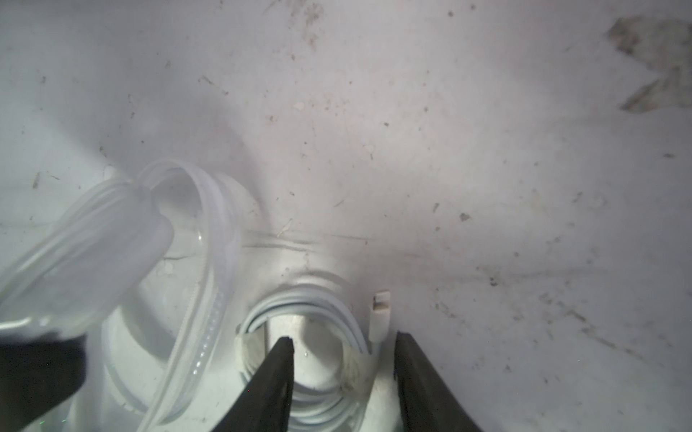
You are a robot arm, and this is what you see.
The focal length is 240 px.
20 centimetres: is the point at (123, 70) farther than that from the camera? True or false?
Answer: False
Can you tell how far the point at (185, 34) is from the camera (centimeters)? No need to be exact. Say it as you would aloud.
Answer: Eleven centimetres
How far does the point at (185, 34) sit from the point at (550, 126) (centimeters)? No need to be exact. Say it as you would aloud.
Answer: Fifteen centimetres
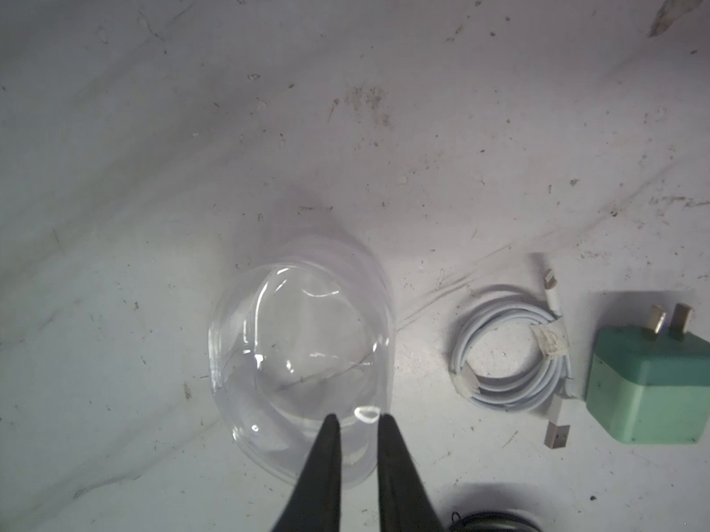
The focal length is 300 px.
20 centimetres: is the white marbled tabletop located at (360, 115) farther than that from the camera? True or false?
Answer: False
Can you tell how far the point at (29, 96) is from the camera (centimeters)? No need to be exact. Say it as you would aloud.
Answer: Fourteen centimetres
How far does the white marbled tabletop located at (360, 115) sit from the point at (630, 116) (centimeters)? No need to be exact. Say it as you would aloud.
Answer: Twelve centimetres
